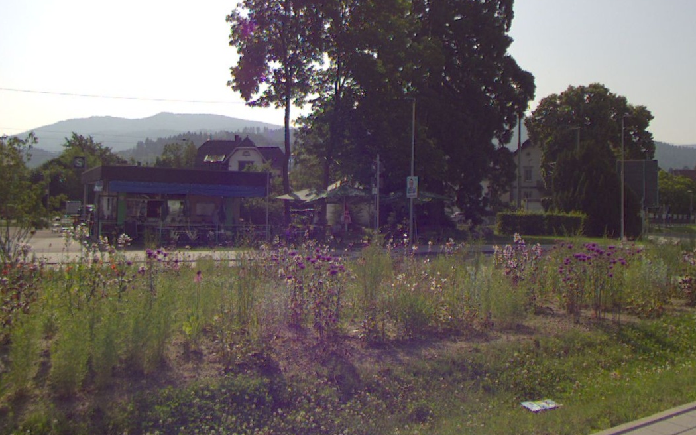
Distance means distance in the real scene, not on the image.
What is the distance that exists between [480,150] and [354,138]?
47.7ft

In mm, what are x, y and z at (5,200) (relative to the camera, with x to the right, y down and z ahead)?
(-6745, -309, 12240)

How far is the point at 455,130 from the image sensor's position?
4514 cm

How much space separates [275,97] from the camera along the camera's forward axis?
121 feet

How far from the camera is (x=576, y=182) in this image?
5629 cm

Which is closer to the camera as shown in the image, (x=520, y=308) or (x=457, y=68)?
(x=520, y=308)

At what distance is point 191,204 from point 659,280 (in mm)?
27424

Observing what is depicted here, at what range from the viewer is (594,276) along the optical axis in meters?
7.87

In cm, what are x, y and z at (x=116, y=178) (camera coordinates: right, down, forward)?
(-1092, -174, 2980)

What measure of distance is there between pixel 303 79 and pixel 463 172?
59.5 feet

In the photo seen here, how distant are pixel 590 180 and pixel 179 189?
36510 millimetres

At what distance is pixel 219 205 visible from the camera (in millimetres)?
31384

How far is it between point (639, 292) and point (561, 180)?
170 ft

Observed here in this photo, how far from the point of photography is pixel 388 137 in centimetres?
3434

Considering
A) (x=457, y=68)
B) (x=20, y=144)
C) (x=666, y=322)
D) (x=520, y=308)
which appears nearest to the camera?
(x=666, y=322)

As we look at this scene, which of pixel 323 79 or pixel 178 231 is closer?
pixel 178 231

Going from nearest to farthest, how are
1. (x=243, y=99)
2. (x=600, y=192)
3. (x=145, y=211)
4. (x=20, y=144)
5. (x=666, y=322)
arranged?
(x=666, y=322)
(x=20, y=144)
(x=145, y=211)
(x=243, y=99)
(x=600, y=192)

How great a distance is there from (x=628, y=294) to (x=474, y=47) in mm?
39909

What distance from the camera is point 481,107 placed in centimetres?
4732

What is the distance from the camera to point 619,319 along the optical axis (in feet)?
25.2

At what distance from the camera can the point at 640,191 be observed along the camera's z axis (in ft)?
199

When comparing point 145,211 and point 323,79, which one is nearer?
point 145,211

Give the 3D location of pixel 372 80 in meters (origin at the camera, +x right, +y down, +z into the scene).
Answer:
(1.28, -7.12, 35.18)
